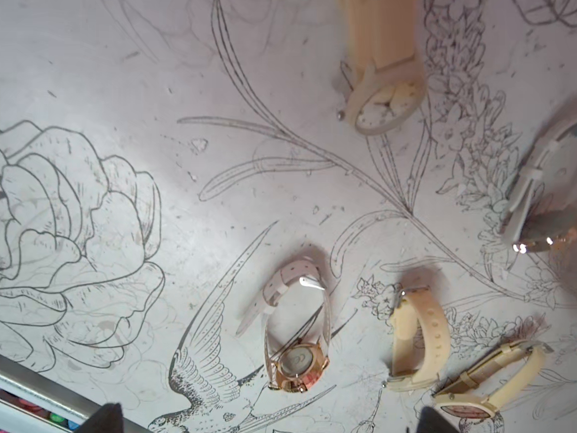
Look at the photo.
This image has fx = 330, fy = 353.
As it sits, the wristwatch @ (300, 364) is 2.8 centimetres tall.
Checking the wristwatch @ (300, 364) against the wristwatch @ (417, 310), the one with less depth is the wristwatch @ (417, 310).
